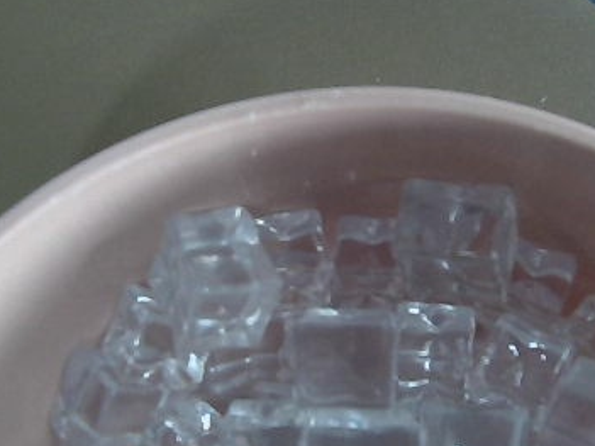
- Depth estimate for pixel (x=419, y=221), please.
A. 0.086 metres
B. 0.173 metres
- B
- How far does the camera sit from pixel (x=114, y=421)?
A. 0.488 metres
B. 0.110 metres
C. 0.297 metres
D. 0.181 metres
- D
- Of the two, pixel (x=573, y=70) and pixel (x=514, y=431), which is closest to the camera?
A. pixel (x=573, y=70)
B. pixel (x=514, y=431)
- B
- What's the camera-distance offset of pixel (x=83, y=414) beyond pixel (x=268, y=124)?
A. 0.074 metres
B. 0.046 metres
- B
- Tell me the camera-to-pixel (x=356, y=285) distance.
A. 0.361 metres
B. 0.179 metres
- B
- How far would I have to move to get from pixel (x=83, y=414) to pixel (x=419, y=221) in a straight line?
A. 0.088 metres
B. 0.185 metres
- A
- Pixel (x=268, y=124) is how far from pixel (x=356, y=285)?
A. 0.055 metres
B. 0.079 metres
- A
